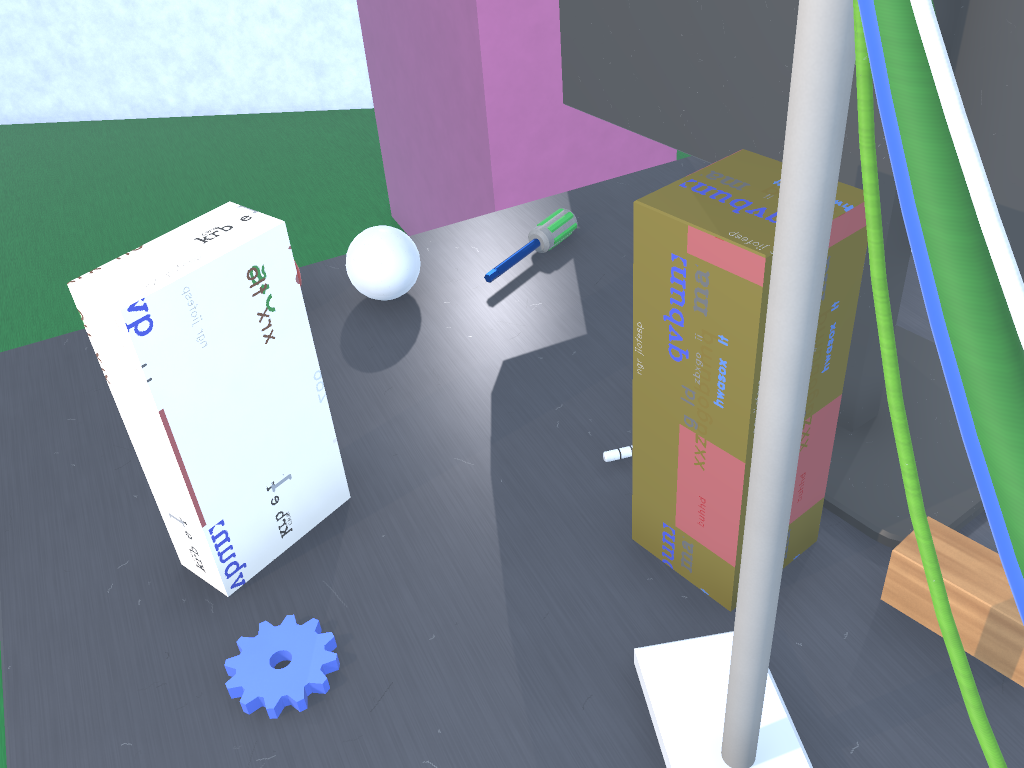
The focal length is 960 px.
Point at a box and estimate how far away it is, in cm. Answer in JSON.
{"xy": [219, 388], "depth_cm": 46.4}
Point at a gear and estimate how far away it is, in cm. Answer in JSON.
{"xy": [285, 681], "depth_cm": 46.2}
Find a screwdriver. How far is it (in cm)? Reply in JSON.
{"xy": [539, 240], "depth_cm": 77.8}
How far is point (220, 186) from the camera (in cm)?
290.4
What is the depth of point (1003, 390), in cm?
17.4
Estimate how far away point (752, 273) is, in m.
0.371
